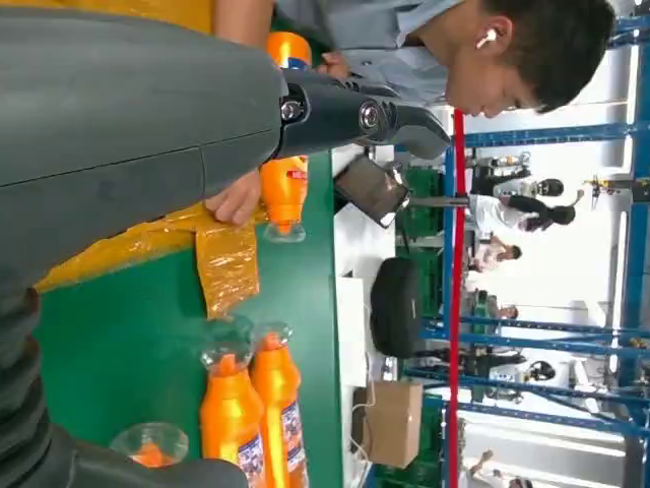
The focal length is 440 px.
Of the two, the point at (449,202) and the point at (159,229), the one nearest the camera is the point at (159,229).
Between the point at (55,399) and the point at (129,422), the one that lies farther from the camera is the point at (129,422).
